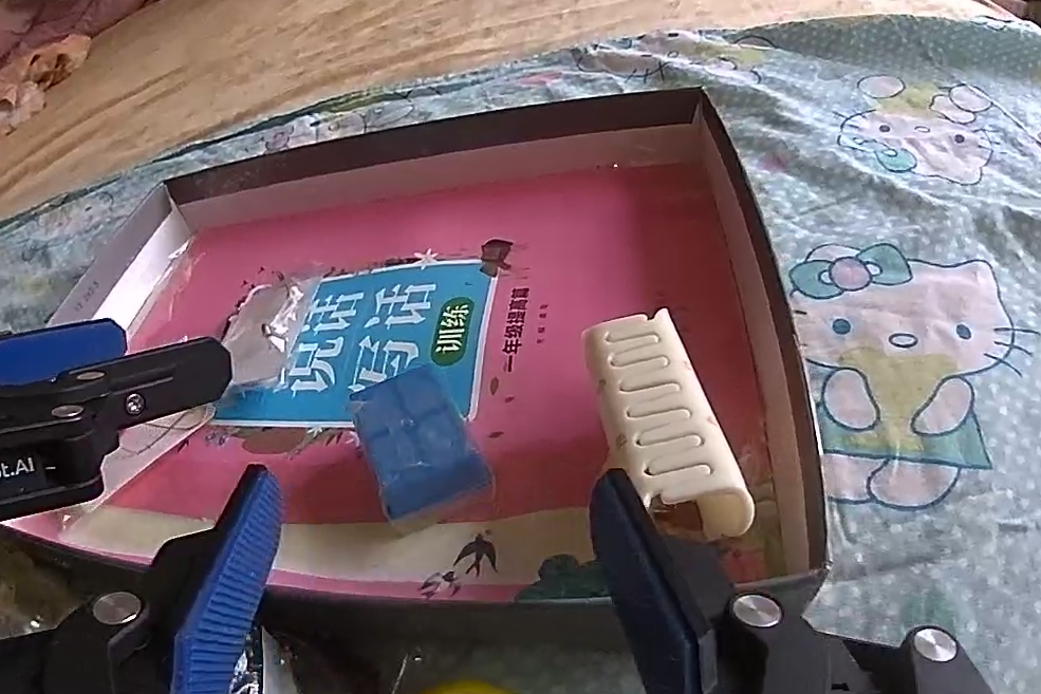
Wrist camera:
Before the grasp: does the small blue case at pixel (426, 463) fit within a 1.6cm grip aperture? Return a boolean.
=> False
Estimate the distance from the camera to the Hello Kitty sheet at pixel (954, 209).
=> Roughly 20.3cm from the viewpoint.
How far apart, point to point, are the Hello Kitty sheet at pixel (954, 209) and the small blue case at pixel (426, 463)?
=> approx 23.6cm
